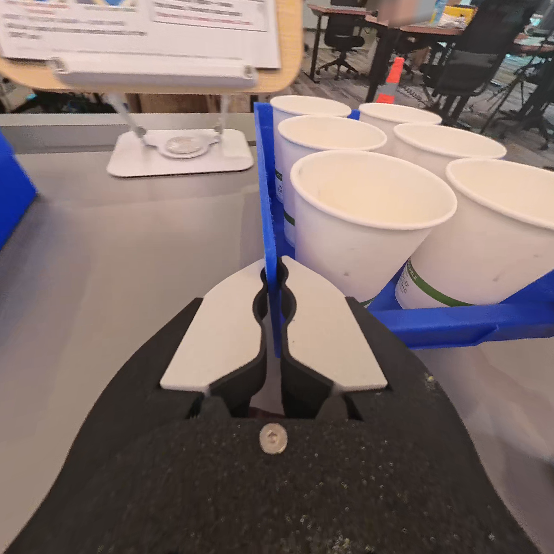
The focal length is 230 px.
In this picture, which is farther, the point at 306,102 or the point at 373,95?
the point at 373,95

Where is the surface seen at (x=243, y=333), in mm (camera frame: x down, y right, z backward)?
(19, -11, -79)

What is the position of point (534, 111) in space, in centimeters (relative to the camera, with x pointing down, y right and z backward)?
(-184.8, 287.6, -259.6)

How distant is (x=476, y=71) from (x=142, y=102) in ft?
9.106

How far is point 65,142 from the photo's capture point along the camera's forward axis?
408 millimetres

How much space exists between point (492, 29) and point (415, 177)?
9.794 feet

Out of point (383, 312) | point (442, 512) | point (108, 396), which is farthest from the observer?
point (383, 312)

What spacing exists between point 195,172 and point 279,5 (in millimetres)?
223

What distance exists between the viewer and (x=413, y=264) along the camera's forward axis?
0.179m

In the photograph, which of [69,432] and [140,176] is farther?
[140,176]

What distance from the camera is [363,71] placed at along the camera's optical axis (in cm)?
411.0

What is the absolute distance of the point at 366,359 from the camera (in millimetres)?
70

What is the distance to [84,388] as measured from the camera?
0.174 m

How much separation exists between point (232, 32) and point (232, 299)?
1.115 ft

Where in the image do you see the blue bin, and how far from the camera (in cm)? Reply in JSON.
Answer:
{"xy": [468, 325], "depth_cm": 14.1}

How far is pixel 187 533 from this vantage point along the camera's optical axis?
0.123ft

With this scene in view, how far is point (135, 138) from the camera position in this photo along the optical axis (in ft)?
1.392

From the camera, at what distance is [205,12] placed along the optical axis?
0.837ft
